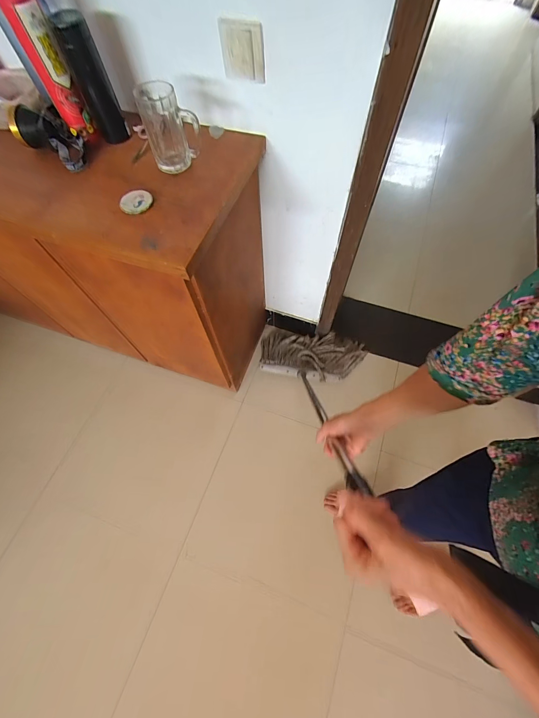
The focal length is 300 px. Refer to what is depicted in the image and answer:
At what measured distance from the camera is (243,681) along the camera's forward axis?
3.373 feet

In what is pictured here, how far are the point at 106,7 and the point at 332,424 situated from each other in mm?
1015

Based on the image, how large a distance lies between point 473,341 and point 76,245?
0.719 metres

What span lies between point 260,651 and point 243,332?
112.5 cm

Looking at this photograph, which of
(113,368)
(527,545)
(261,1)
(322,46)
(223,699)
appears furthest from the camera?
(113,368)

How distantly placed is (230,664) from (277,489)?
0.578 meters

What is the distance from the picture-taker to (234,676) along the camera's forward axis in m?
1.033

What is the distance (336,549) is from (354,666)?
1.203 feet

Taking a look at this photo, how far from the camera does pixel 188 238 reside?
593mm

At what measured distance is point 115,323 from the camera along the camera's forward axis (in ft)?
3.500

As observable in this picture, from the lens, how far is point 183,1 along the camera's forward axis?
0.577 metres

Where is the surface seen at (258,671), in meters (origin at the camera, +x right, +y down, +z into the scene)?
(-0.036, 1.056, 1.025)

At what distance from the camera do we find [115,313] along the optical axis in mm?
971

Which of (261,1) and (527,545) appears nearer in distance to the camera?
(527,545)

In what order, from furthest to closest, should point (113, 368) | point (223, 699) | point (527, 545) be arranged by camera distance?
1. point (113, 368)
2. point (223, 699)
3. point (527, 545)

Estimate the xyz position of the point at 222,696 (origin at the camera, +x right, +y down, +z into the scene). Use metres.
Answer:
(-0.156, 1.122, 1.008)

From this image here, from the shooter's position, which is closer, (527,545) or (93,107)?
(527,545)

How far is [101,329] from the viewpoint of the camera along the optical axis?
117.1 cm

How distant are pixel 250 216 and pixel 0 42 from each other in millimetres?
776

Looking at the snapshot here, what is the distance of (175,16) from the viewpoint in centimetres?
63.3

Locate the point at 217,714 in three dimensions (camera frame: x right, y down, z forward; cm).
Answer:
(-17.0, 115.5, 98.3)

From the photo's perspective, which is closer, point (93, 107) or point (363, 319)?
point (93, 107)

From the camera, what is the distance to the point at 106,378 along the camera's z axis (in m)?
1.662
